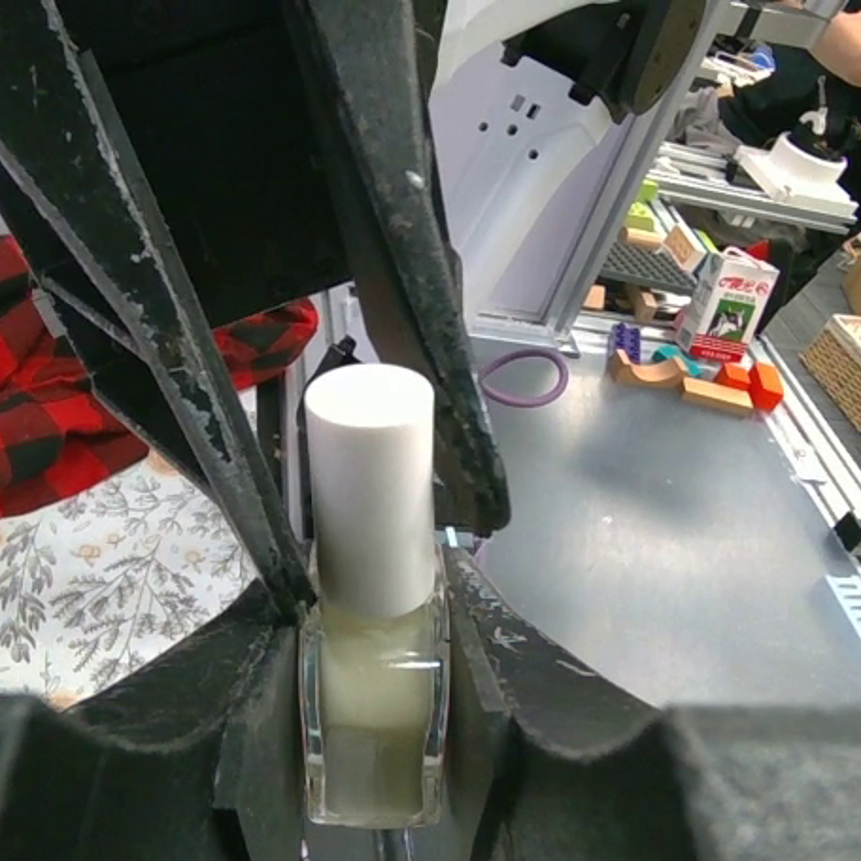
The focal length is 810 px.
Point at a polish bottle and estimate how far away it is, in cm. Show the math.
Position in the image: (374, 633)
Opposite edges: (320, 596), (442, 596)
Size in pixels = 442 - 320 = 122 px
True size: about 1.7 cm
Depth = focal length * true size / size in pixels = 810 * 1.7 / 122 = 11.3 cm
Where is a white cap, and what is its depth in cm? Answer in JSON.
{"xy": [369, 401], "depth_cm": 9.7}
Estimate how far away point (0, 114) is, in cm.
10.2
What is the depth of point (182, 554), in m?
0.56
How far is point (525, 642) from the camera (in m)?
0.10
